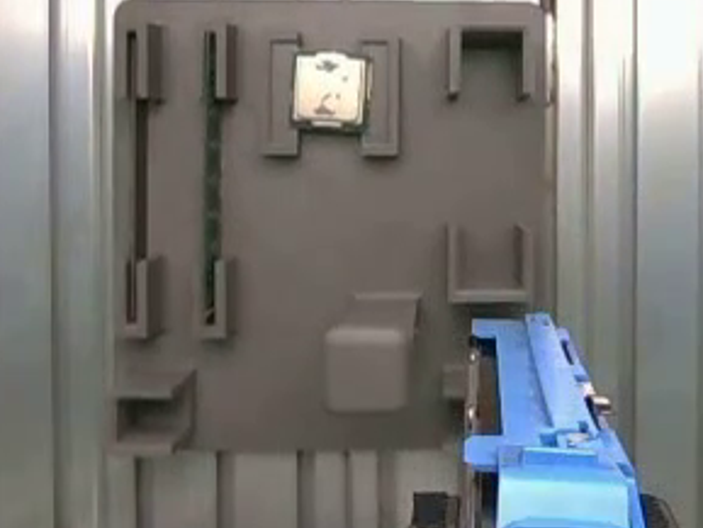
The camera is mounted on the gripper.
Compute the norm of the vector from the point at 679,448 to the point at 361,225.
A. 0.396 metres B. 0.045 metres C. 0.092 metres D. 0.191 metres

D.

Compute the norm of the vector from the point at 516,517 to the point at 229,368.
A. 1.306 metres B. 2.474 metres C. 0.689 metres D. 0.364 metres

D.

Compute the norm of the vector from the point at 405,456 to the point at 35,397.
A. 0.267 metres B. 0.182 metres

B.

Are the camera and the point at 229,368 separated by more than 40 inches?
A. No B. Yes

A.

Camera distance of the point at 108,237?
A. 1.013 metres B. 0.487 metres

B.

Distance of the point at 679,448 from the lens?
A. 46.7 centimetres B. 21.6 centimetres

A.

